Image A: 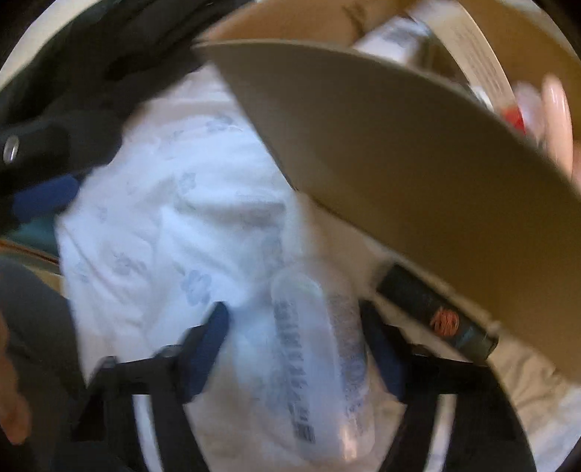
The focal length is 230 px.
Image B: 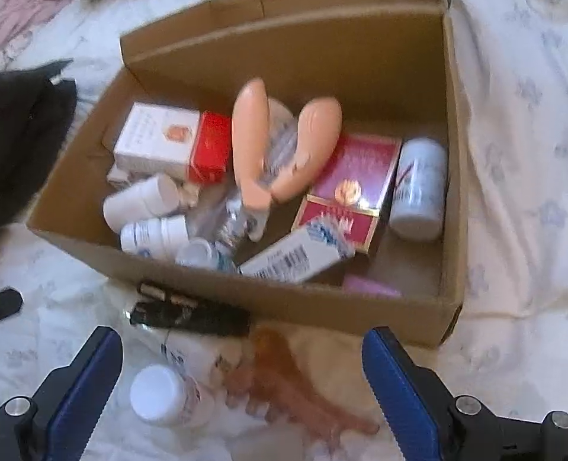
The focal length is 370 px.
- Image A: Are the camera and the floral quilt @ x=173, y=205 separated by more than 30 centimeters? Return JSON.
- {"value": false}
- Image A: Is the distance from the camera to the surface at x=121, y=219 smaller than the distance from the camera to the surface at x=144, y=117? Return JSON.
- {"value": true}
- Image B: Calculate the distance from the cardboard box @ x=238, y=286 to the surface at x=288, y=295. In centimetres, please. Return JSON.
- {"value_cm": 2.8}
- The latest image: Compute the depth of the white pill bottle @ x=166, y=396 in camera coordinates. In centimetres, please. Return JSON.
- {"value_cm": 18.9}
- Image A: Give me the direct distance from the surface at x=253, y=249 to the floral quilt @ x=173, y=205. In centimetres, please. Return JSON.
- {"value_cm": 9.5}
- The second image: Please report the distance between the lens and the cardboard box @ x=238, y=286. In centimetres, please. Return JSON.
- {"value_cm": 18.7}
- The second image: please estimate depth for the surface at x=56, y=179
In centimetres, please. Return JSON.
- {"value_cm": 25.1}
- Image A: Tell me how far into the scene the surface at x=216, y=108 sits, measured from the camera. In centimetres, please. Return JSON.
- {"value_cm": 20.7}
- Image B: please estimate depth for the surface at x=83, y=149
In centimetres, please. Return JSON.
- {"value_cm": 27.0}
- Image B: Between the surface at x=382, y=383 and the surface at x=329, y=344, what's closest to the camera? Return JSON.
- {"value": "surface at x=382, y=383"}
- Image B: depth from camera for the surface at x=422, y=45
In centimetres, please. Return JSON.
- {"value_cm": 21.3}
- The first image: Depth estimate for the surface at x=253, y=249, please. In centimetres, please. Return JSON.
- {"value_cm": 14.8}
